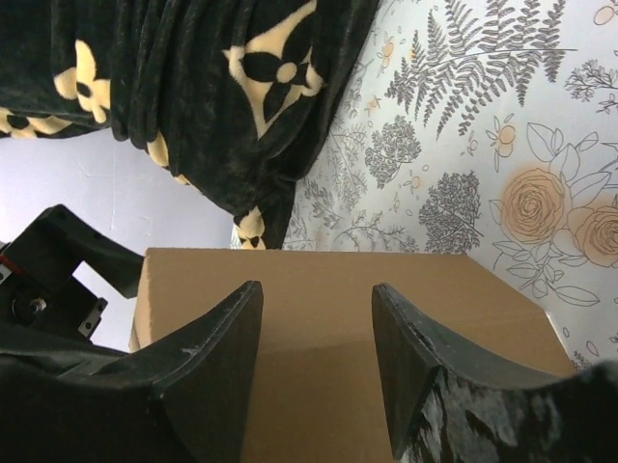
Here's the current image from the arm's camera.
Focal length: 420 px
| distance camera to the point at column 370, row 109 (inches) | 14.3 |
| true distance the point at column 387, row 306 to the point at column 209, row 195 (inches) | 19.4 |
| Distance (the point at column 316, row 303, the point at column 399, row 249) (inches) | 6.1 |
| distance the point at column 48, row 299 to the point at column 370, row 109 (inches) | 12.1 |
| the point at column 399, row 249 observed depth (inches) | 12.4 |
